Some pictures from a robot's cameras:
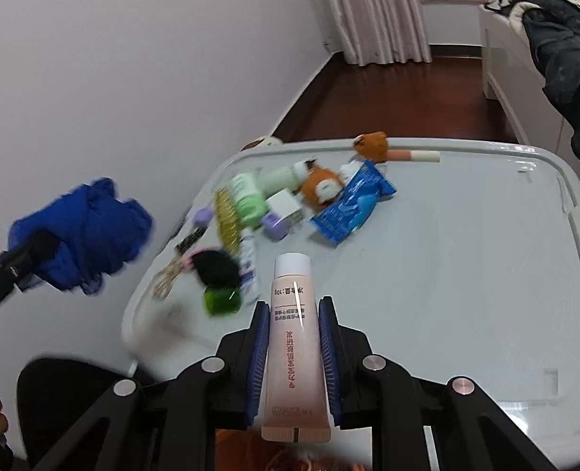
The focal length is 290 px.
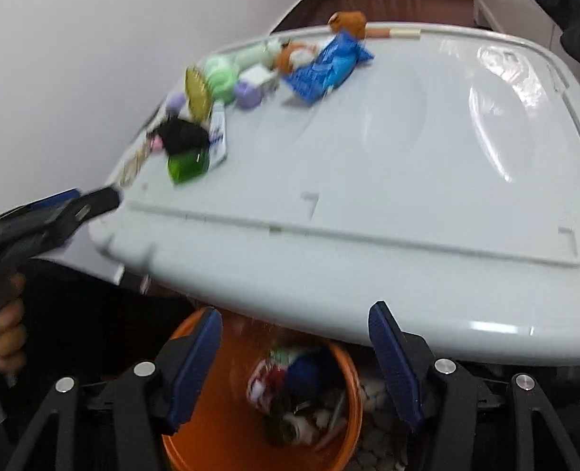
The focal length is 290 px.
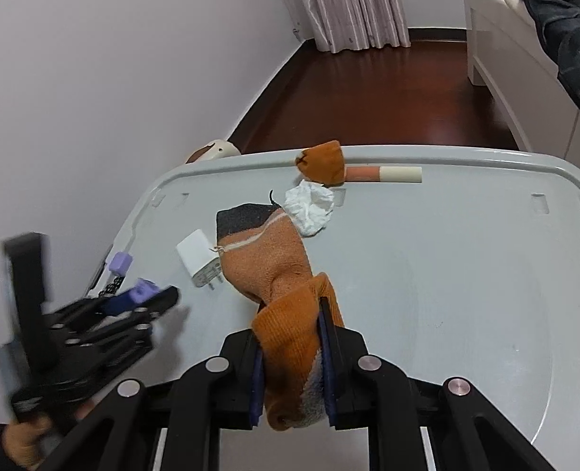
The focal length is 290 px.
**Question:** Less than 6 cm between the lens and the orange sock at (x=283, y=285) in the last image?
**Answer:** No

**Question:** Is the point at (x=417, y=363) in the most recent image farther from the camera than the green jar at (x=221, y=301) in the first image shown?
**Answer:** No

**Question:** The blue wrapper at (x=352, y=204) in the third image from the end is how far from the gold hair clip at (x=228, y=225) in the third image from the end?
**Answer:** Approx. 16.3 cm

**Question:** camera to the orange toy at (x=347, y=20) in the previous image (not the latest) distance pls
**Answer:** Approx. 30.7 cm

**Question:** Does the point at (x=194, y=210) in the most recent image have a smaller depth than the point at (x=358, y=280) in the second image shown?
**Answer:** No

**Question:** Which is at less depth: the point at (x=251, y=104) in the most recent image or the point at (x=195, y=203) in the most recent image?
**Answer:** The point at (x=195, y=203) in the most recent image

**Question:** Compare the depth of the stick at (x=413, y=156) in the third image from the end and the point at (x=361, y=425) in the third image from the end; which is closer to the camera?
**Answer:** The point at (x=361, y=425) in the third image from the end

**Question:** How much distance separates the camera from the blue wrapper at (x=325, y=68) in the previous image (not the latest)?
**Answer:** Approx. 28.6 cm

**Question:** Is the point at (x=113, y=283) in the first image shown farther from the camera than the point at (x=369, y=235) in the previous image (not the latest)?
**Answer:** Yes

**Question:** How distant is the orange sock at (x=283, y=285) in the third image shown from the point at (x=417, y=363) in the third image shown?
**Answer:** Approx. 13.9 cm

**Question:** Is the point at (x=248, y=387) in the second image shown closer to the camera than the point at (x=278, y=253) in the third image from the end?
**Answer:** No

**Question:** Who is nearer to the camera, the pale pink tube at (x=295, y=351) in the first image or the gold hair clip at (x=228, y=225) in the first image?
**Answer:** The pale pink tube

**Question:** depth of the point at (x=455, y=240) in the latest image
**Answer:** Approx. 22.3 cm

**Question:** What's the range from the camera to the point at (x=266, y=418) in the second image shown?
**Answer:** Approx. 43.2 cm

